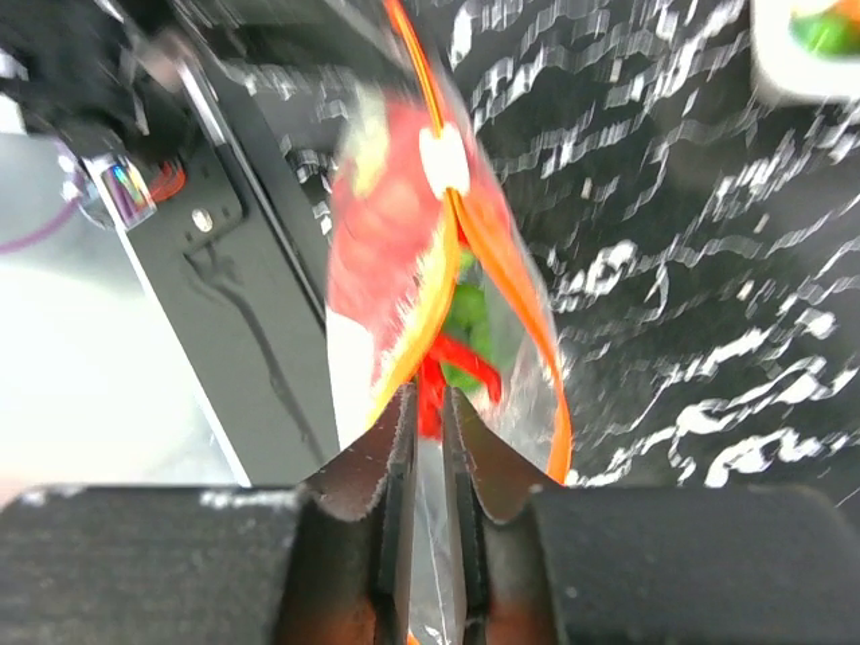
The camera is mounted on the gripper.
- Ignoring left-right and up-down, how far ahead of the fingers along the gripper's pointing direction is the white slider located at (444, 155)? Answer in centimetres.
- 4.4 centimetres
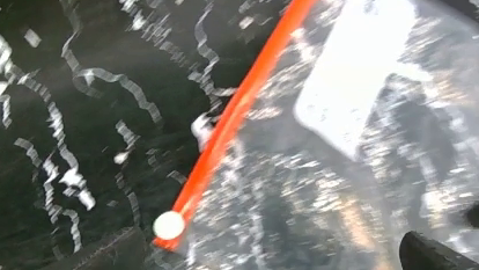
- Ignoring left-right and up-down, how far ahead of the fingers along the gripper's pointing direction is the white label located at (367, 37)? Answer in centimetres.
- 24.4 centimetres
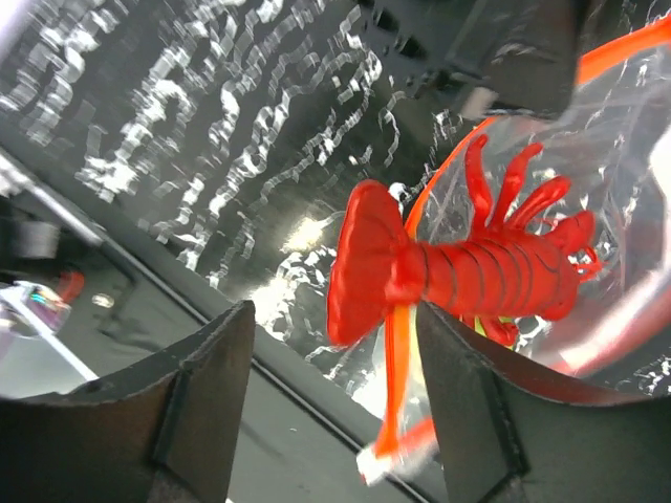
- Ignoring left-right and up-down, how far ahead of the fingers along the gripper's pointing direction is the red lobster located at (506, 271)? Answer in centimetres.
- 4.3 centimetres
